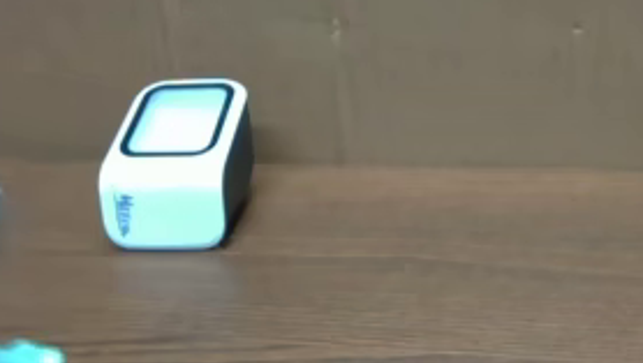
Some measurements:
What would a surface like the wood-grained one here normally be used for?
Putting things on
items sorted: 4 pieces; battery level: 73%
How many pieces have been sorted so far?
4 pieces have been sorted so far.
camera to the point at <176, 160> distance pls
(in cm) Use a full sentence.
The point at <176, 160> appears at a camera distance of 52.8 cm.
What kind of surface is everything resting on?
It looks like a brown surface with a wood-grain pattern.
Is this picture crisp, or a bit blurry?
It's rather blurry, with soft edges and lettering that's hard to read.
